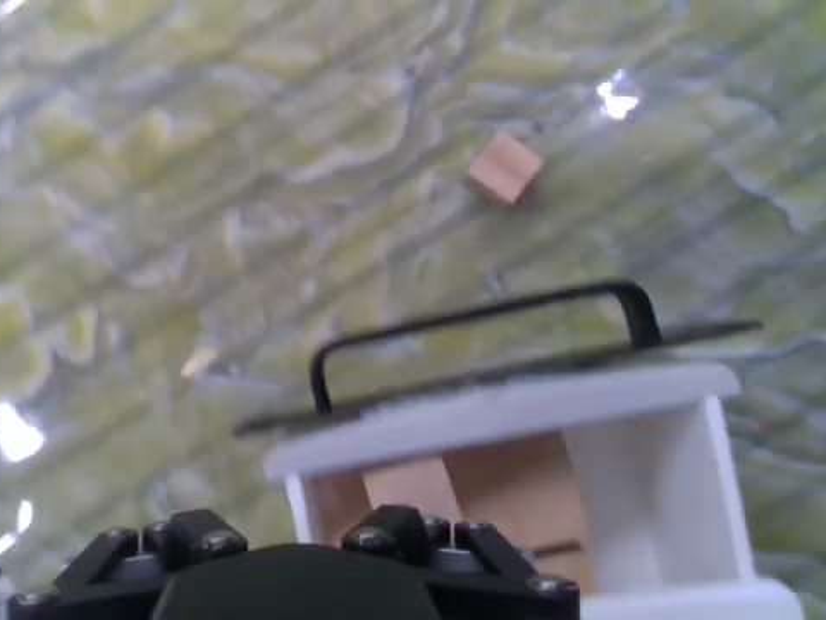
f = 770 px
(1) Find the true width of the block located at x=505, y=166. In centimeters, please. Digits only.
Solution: 3
